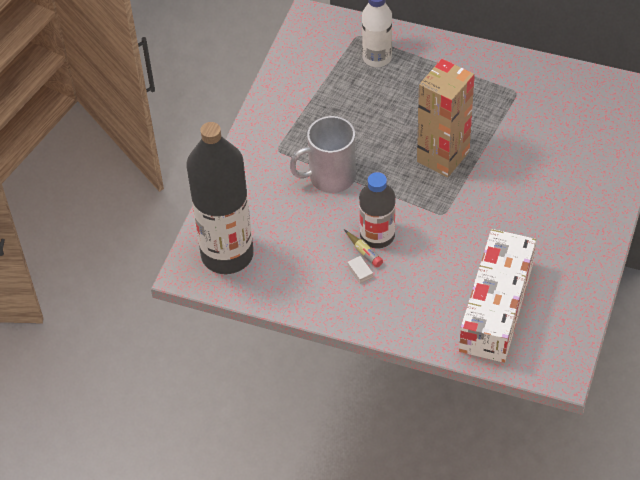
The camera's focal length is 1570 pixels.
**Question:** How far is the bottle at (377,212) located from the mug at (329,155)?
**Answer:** 14 cm.

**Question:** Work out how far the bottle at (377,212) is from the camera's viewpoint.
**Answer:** 251 cm.

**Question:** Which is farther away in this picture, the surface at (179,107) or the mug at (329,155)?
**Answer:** The surface at (179,107).

